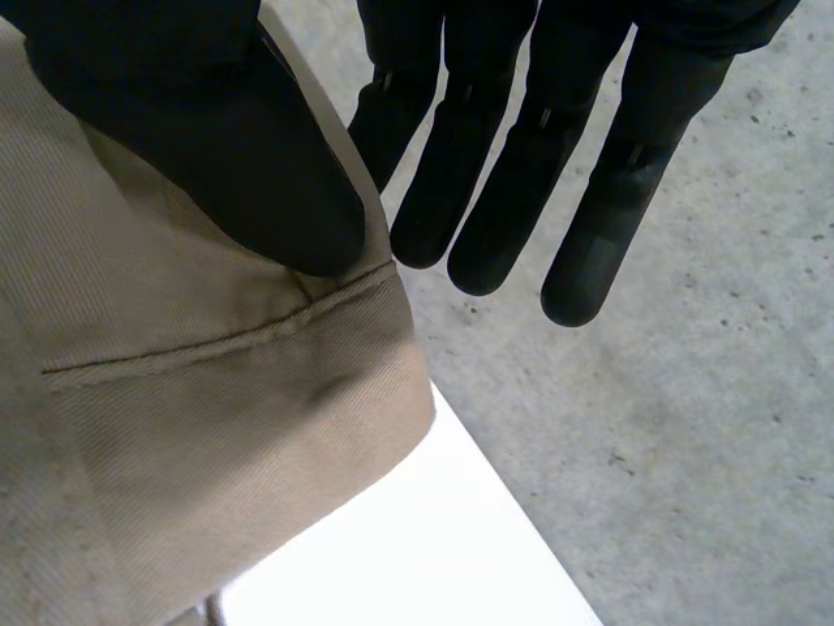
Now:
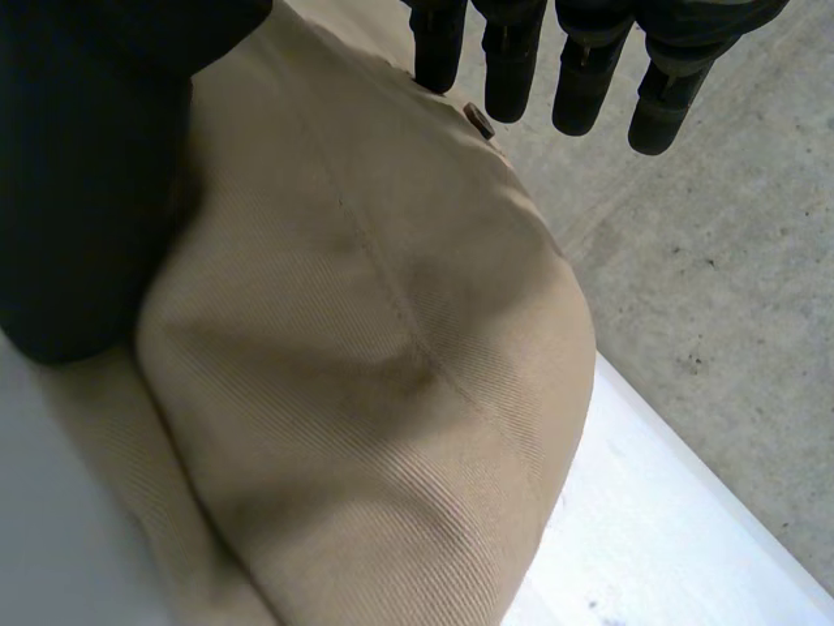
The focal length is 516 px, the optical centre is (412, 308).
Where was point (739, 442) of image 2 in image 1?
[502, 405]
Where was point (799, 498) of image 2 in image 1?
[550, 467]
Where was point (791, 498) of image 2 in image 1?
[542, 467]
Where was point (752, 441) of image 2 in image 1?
[515, 404]
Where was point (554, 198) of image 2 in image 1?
[341, 96]
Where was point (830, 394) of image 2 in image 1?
[595, 358]
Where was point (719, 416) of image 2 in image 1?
[486, 375]
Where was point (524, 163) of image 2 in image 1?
[312, 46]
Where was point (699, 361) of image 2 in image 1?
[474, 311]
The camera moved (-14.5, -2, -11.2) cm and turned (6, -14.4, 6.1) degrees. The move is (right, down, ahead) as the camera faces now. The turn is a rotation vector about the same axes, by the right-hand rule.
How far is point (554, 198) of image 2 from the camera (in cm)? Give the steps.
In image 1: (341, 96)
Lens distortion: small
Without the rotation = (341, 96) rotated by (-6, 14.4, -6.1) degrees = (453, 160)
Parallax in x = 453 - 554 = -101 px
Pixels from centre = 453 - 412 = 41 px
Depth = (focal length * move right - pixels from centre * move ahead) / parallax = (516 * (-14.5) - 41 * (-11.2)) / (-101) = (-7482 - (-459.2)) / (-101) = -7022.8 / (-101) = 69.5 cm
